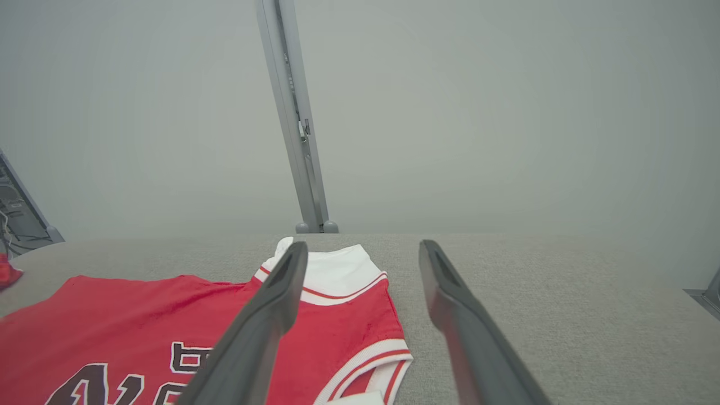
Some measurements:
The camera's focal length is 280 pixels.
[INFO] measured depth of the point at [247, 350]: 6.3 centimetres
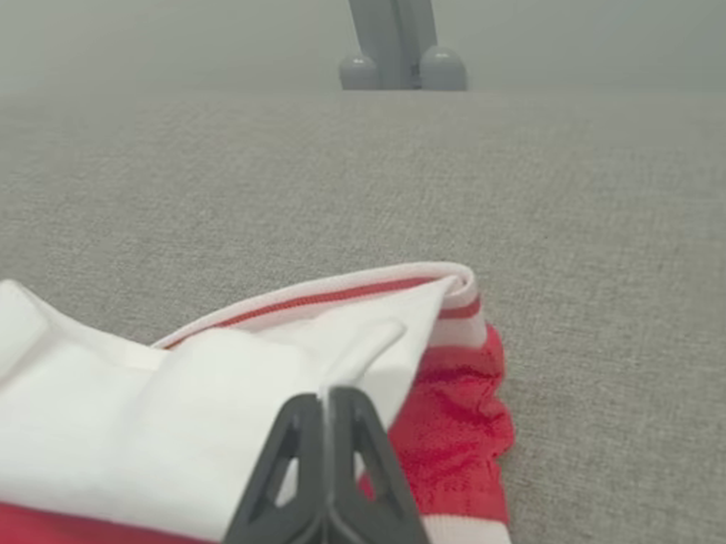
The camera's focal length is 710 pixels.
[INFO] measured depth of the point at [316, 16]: 65.1 centimetres
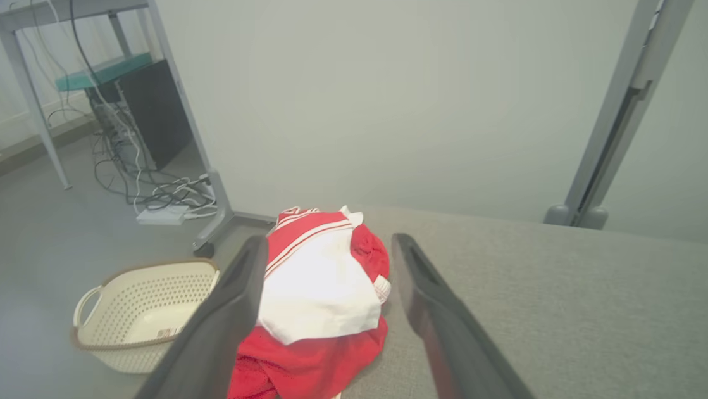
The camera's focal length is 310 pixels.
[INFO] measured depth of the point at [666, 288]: 33.3 centimetres
